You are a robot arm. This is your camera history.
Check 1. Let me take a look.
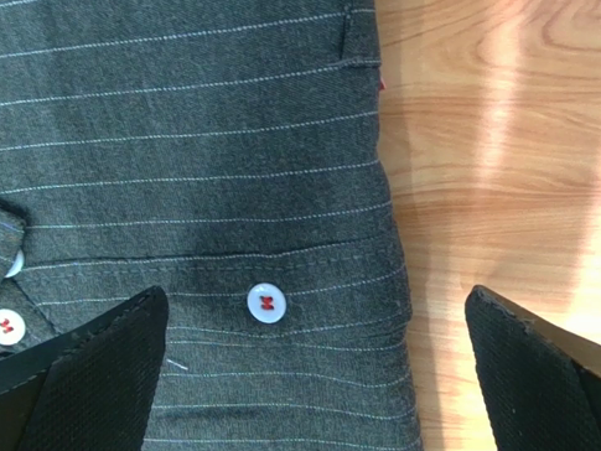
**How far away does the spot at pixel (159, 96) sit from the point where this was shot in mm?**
137 millimetres

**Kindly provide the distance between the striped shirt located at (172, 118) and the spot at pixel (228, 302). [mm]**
54 millimetres

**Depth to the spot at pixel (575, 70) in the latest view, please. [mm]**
128 millimetres

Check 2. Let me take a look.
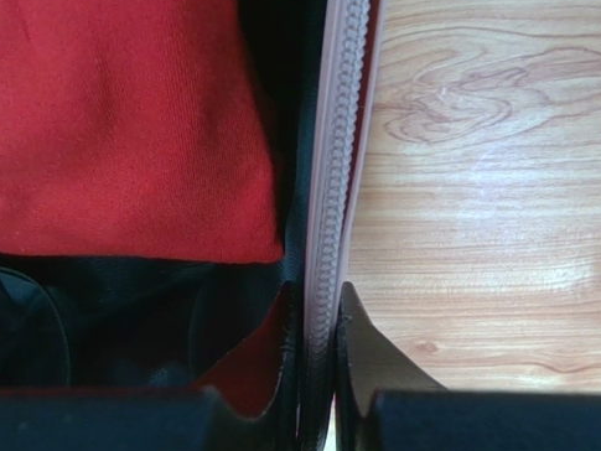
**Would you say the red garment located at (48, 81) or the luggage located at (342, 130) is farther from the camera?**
The red garment

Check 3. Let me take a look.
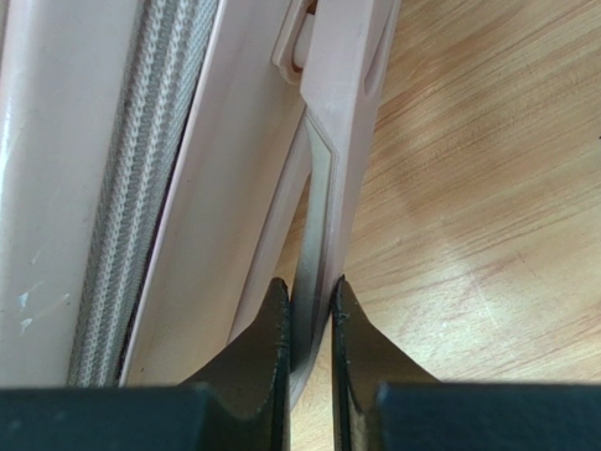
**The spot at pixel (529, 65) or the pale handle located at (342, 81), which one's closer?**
The pale handle located at (342, 81)

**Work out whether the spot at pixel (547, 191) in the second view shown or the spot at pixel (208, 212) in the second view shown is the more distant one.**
The spot at pixel (547, 191) in the second view shown

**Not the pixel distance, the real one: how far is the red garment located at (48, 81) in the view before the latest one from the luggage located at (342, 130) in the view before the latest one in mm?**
89 millimetres

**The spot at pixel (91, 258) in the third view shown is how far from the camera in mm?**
122 millimetres

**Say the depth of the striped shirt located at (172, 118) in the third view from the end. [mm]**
139 millimetres

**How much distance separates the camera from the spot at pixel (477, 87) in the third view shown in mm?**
174 millimetres

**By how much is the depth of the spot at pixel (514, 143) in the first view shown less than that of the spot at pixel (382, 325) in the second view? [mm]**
96 millimetres

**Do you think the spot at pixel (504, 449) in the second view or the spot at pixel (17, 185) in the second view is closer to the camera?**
The spot at pixel (504, 449) in the second view

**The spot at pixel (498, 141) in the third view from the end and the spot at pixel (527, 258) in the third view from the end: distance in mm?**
35 millimetres

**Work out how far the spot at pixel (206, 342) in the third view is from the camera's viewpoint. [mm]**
154 millimetres

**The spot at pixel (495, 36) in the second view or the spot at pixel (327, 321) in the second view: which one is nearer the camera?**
The spot at pixel (327, 321) in the second view

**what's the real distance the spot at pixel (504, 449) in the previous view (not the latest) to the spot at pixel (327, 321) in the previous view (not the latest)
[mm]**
76 millimetres

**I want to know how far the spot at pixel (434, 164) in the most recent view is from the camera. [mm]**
186 millimetres

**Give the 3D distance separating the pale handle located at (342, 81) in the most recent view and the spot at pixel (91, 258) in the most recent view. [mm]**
70 millimetres

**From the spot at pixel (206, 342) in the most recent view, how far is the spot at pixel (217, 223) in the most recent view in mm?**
37 millimetres

